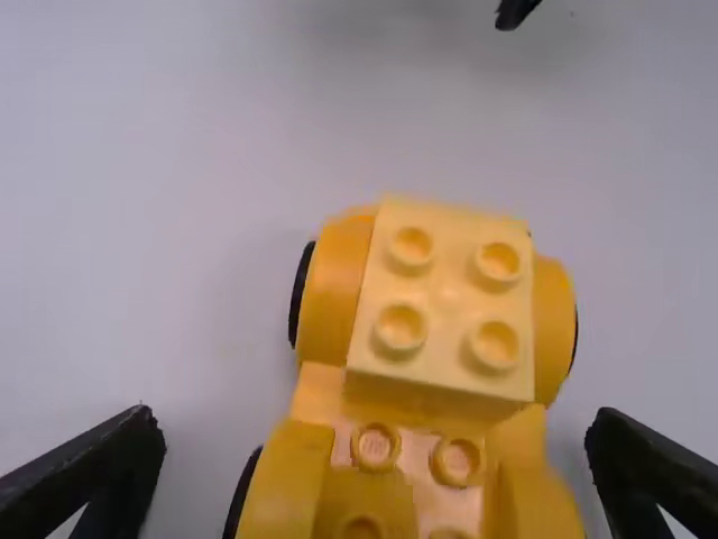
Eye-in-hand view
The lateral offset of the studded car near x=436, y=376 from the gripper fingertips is 0.4 inches to the right.
